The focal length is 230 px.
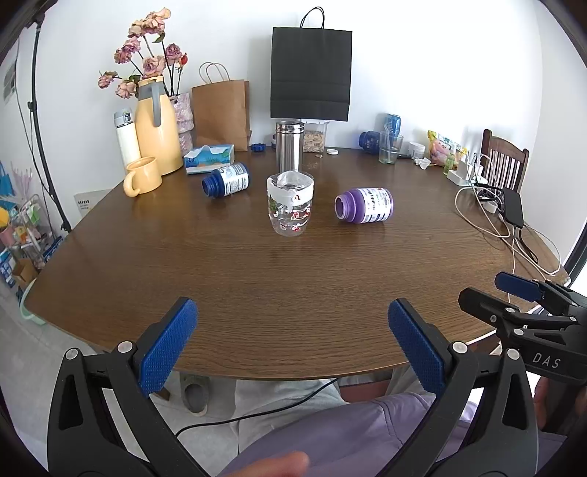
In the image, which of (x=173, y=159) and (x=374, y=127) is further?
(x=374, y=127)

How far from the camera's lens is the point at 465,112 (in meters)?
0.693

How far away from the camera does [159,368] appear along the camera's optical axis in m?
0.062

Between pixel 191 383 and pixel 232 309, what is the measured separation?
817 millimetres

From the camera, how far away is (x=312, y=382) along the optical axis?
30.2 centimetres

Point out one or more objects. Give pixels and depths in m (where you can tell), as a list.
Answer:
- blue bottle (226, 180): 0.438 m
- clear cup (291, 207)
- table (294, 279): 0.296 m
- purple bottle (365, 206): 0.368 m

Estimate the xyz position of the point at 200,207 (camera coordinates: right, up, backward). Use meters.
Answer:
(-0.189, 0.054, -0.439)

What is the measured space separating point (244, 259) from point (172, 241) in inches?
5.47

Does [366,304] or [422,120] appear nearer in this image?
[366,304]

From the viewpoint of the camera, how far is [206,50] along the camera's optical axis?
1.845 feet

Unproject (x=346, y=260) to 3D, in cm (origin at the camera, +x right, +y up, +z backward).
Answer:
(8.0, -3.9, -32.6)

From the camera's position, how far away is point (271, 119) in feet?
2.479

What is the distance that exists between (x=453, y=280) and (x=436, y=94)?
2.728ft

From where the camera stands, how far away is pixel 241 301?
264 millimetres

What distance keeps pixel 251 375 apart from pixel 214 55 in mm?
895

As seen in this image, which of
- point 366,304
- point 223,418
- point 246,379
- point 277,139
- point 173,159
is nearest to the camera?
point 246,379

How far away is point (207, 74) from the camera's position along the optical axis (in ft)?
2.036

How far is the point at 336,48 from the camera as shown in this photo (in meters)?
0.511
